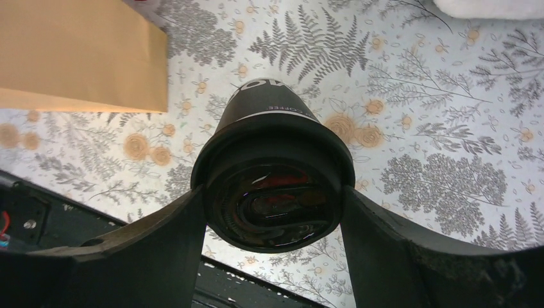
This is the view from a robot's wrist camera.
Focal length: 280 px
Find the real distance, not the image one, between point column 421, row 154 and point column 248, row 144. (in centimetres) Digits only. Answer: 30.5
Point column 285, row 167 and point column 20, row 144: which of them is farther from the lens? Answer: point column 20, row 144
Which of the two, point column 421, row 154 or point column 292, row 209, is further from the camera? Answer: point column 421, row 154
Can you tell how far point column 41, row 179 is from the camera? (in centimetres) Digits only. Answer: 43.1
